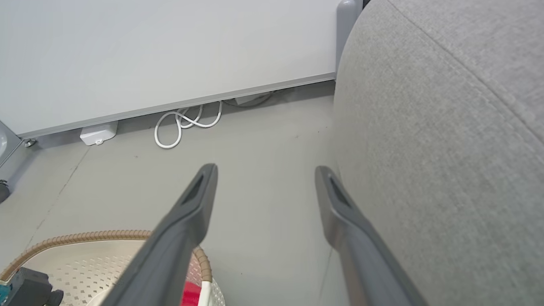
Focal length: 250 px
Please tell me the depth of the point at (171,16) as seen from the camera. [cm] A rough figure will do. 50 centimeters.
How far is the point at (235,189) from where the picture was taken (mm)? 523 millimeters.
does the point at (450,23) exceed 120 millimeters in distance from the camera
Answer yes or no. Yes.
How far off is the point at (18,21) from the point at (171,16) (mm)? 316 millimeters.
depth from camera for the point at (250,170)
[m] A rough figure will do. 0.55 meters.
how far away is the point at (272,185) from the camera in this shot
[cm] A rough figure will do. 52 centimeters.
